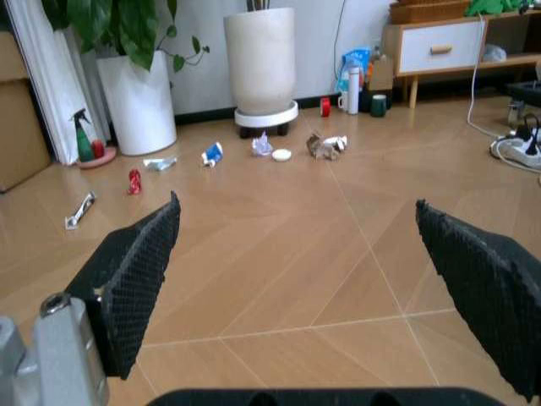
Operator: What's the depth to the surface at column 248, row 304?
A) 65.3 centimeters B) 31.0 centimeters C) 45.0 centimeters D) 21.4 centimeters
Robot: A) 65.3 centimeters
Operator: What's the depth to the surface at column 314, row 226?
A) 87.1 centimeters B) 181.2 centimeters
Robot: A) 87.1 centimeters
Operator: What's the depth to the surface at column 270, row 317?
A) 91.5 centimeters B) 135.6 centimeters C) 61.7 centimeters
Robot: C) 61.7 centimeters
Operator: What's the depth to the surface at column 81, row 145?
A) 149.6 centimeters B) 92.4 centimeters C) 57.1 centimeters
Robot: A) 149.6 centimeters
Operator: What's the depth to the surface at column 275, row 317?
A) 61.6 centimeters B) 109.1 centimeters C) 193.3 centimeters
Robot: A) 61.6 centimeters
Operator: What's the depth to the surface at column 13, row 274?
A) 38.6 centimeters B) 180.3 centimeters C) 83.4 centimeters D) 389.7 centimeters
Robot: C) 83.4 centimeters
